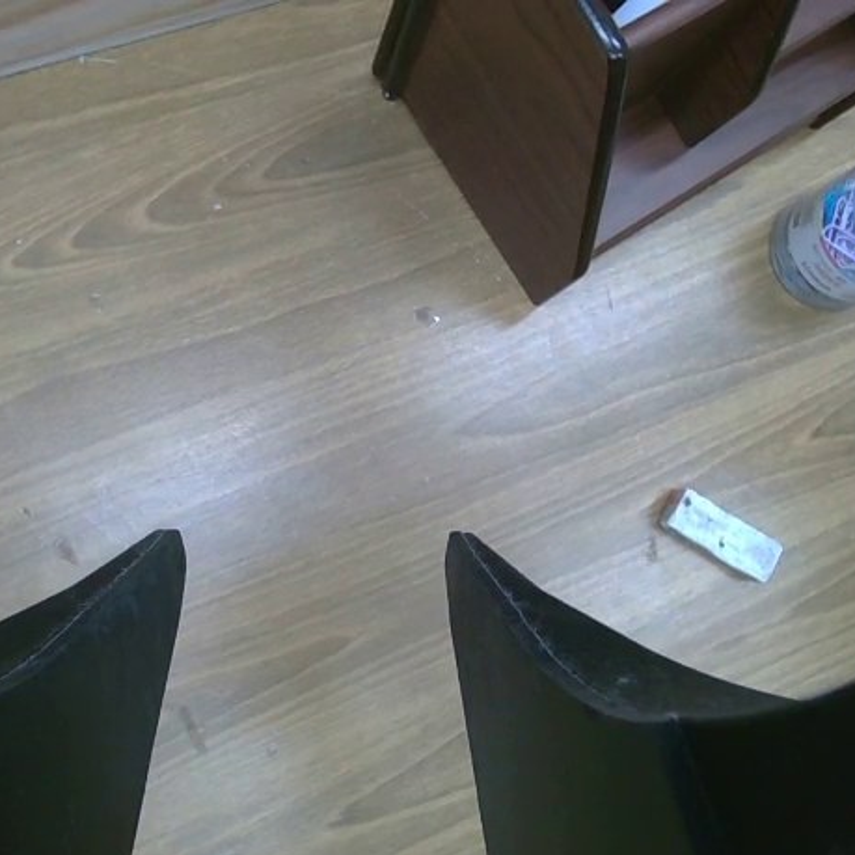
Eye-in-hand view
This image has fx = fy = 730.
Prompt: Compared to 1 centimetre, is the eraser at (723, 533) wider? Reply YES or NO.
Response: YES

Prompt: How long is the eraser at (723, 533) in reality?
Response: Taking its longest dimension, the eraser at (723, 533) measures about 5.8 centimetres.

Prompt: how far away is the eraser at (723, 533) from the camera in this shot
Response: Relative to the camera, the eraser at (723, 533) sits at a depth of 33.4 centimetres.

